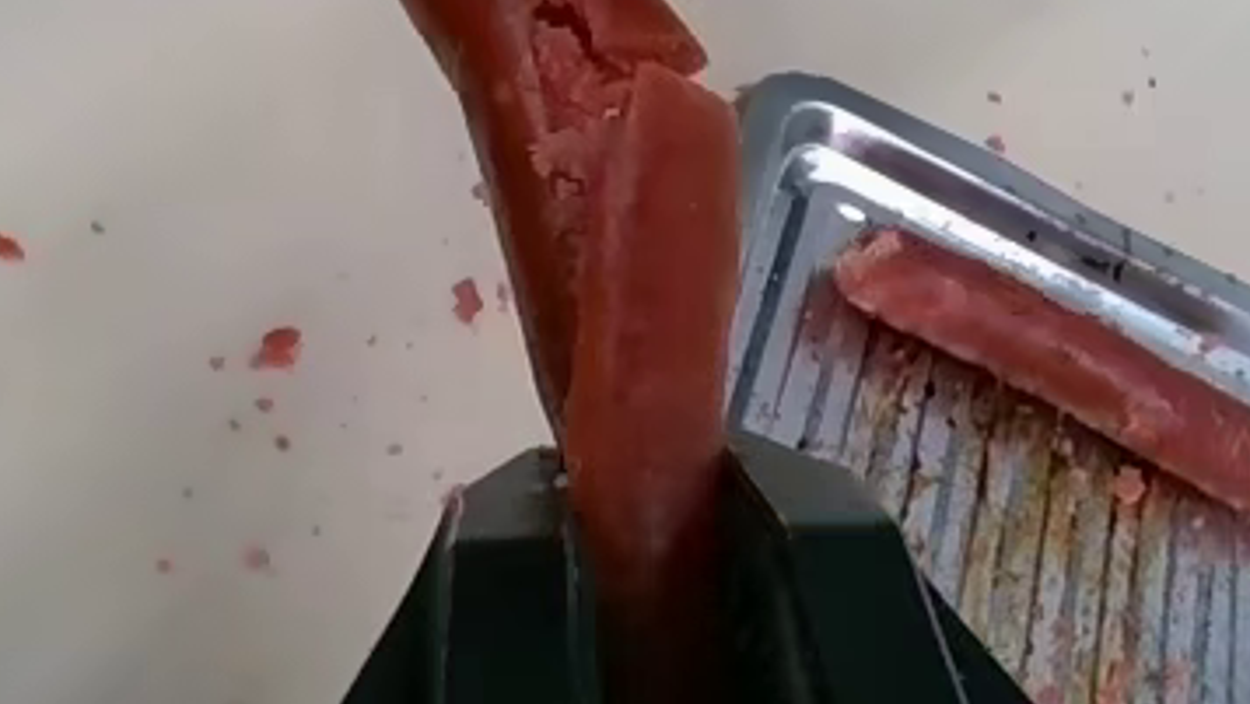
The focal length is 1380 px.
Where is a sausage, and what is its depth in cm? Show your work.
Pixel: (982, 316)
Opposite edges: (1064, 412), (1109, 328)
Apparent size = sqrt((1109 - 1064)**2 + (412 - 328)**2) = 95 px
Real size ~ 1.6 cm
Depth = focal length * real size / apparent size = 1380 * 1.6 / 95 = 23.2 cm
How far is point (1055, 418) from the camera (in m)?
0.235
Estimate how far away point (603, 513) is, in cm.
8.3
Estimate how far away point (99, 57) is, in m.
0.214
